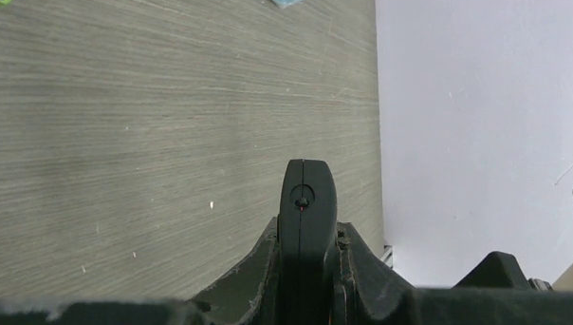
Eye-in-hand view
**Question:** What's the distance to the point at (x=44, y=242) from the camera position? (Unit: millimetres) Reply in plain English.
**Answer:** 213 mm or so.

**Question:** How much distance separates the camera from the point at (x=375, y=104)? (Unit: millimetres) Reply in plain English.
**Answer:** Approximately 752 mm.

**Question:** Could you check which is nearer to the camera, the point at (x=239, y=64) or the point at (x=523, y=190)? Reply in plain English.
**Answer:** The point at (x=239, y=64) is closer.

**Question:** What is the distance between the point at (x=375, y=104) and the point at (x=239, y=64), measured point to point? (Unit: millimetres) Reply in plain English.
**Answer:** roughly 435 mm

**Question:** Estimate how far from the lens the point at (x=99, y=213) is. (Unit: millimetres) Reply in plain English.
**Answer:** Its depth is about 242 mm.

